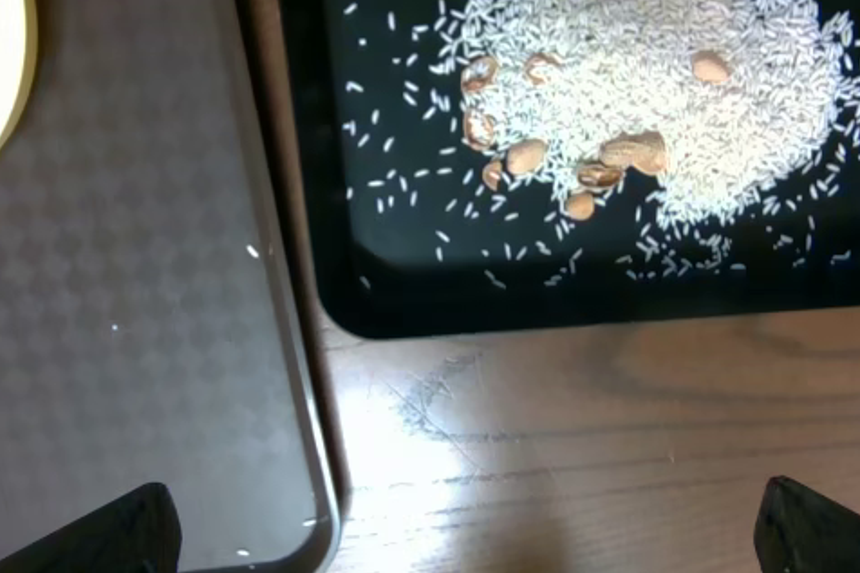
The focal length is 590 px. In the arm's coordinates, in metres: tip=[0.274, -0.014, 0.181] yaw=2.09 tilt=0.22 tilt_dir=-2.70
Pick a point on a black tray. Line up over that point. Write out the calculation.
Black tray: pixel (394, 293)
Going straight down, the gripper lands at: (450, 315)
Gap right in the picture ≈ -0.027 m
Gap up in the picture ≈ 0.006 m
Picture right, in the arm's axes = (cos(yaw), sin(yaw)) = (cos(2.09), sin(2.09)) = (-0.496, 0.868)
Picture up, in the arm's axes = (-sin(yaw), cos(yaw)) = (-0.868, -0.496)
Move = gap right × picture right + gap up × picture up = -0.027 × (-0.496, 0.868) + 0.006 × (-0.868, -0.496) = (0.008, -0.026) m
New position = tip + move = (0.274, -0.014) + (0.008, -0.026) = (0.282, -0.040) m
Length of the move = √(0.008² + (-0.026)²) = 0.027 m
Lined up before moving (within 0.02 m)? 0.027 ≥ 0.02, so no
